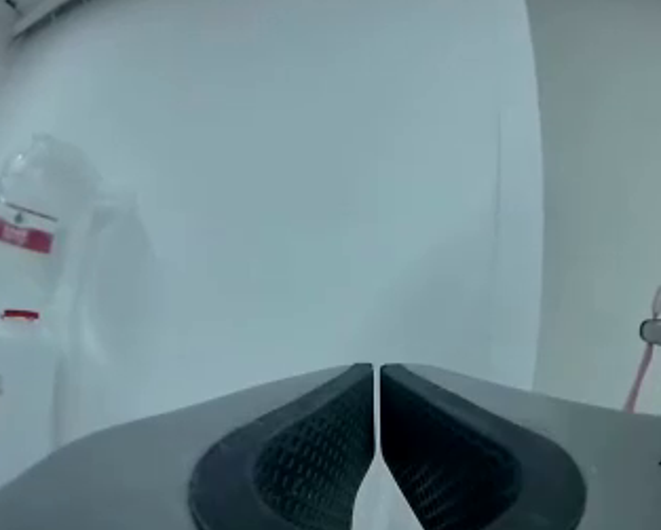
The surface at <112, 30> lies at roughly 124.8 cm from the camera.
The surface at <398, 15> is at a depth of 72.2 cm.
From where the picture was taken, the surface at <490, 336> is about 55.5 cm away.
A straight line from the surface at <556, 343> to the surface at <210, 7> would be 163.0 cm long.
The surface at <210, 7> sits 99.9 cm from the camera.
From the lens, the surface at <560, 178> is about 68.1 cm away.
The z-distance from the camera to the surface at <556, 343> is 64.6 cm.
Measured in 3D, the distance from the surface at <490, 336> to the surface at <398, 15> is 87.2 cm.
